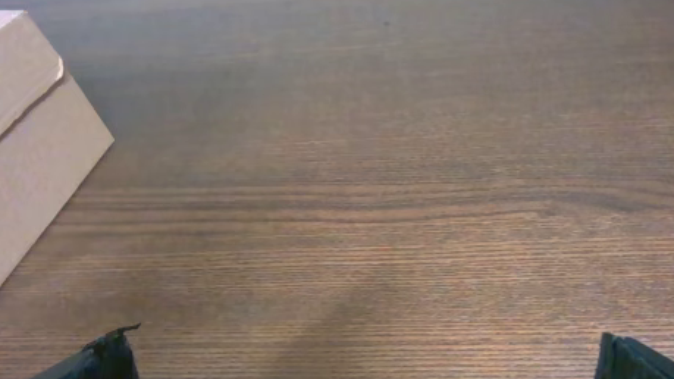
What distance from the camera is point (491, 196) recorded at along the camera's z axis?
269 mm

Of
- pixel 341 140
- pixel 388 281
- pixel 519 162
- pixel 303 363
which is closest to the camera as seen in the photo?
pixel 303 363

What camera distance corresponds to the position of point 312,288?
0.247 m

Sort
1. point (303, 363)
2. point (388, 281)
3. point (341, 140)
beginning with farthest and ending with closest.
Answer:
point (341, 140) > point (388, 281) > point (303, 363)

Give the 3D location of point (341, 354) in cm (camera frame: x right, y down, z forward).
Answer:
(0.2, 7.7, 22.2)

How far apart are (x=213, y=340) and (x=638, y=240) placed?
0.221m

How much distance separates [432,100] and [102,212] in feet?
0.745

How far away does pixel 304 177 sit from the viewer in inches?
11.81

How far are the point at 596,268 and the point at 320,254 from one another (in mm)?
142

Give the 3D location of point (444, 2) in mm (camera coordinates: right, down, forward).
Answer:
(96, -168, 418)

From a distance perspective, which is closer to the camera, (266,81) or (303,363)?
(303,363)

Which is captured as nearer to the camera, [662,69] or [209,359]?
[209,359]

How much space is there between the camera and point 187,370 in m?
0.228

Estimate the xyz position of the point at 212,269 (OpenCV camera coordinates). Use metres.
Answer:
(-0.067, 0.043, 0.264)

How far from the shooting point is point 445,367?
0.689ft

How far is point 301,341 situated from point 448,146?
5.93 inches

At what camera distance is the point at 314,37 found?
1.332ft

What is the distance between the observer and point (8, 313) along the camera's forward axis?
0.867 feet

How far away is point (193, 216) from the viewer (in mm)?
291

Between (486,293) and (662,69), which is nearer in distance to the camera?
(486,293)

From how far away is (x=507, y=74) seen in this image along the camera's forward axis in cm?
34.0

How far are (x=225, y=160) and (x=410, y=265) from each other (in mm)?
145

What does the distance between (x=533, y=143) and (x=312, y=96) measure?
0.159m
